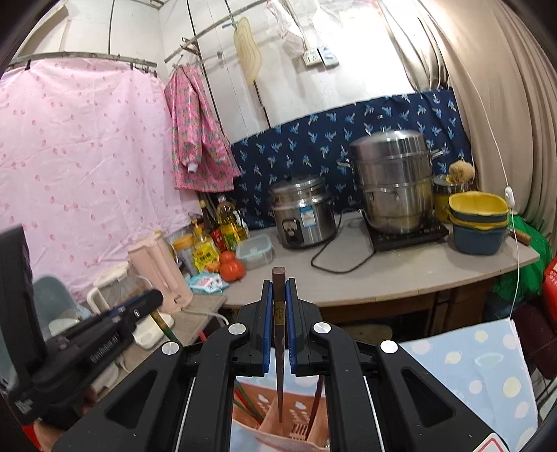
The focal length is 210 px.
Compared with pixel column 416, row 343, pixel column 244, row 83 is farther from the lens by 26.0 inches.
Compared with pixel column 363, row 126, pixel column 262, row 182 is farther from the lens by 10.8 inches.
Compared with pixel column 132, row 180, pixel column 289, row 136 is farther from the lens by 7.6 inches.
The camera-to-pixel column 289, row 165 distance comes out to 40.5 inches.
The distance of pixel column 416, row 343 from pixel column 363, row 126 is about 34.7 inches.
